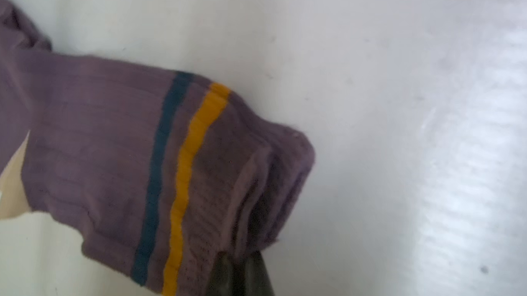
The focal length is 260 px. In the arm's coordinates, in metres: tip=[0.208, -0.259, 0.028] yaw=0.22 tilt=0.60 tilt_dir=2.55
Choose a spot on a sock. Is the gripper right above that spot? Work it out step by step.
Sock: at (94, 137)
Spot straight below the gripper: (258, 240)
Gap right in the picture ≈ -0.091 m
Gap up in the picture ≈ 0.040 m
Picture right, in the arm's axes = (cos(yaw), sin(yaw)) = (cos(0.22), sin(0.22)) = (0.976, 0.218)
Picture up, in the arm's axes = (-sin(yaw), cos(yaw)) = (-0.218, 0.976)
Move = gap right × picture right + gap up × picture up = -0.091 × (0.976, 0.218) + 0.040 × (-0.218, 0.976) = (-0.098, 0.019) m
Goal = tip + move = (0.208, -0.259) + (-0.098, 0.019) = (0.110, -0.240) m
Length of the move = √((-0.098)² + 0.019²) = 0.100 m
Lined up (within 0.02 m)? 0.100 ≥ 0.02, so no
